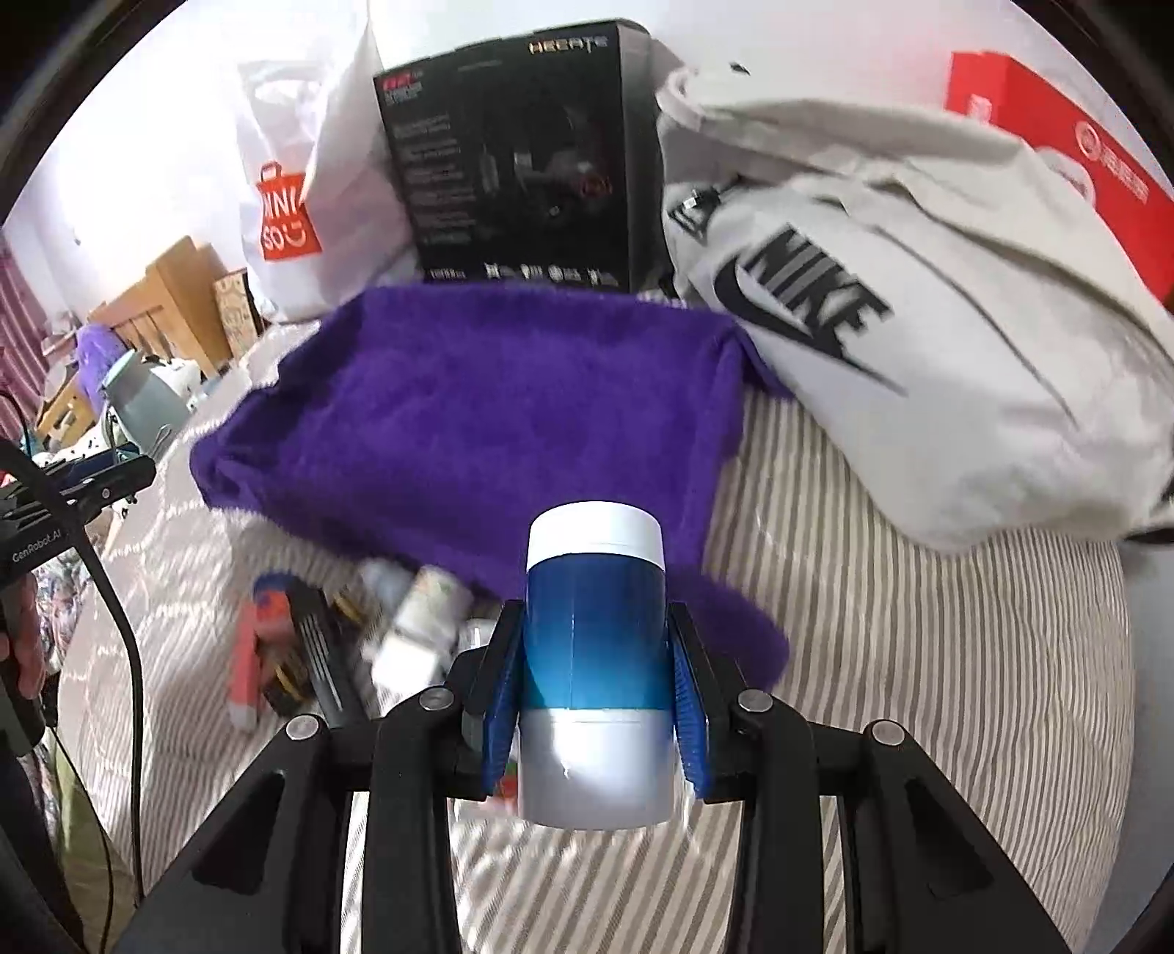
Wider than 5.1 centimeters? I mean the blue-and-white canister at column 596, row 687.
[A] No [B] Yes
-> A
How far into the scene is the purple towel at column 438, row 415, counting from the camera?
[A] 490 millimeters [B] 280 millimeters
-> B
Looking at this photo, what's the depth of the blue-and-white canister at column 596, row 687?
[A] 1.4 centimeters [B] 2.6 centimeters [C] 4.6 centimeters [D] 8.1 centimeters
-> D
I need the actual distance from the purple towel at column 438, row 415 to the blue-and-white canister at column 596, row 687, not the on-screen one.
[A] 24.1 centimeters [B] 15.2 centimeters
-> A
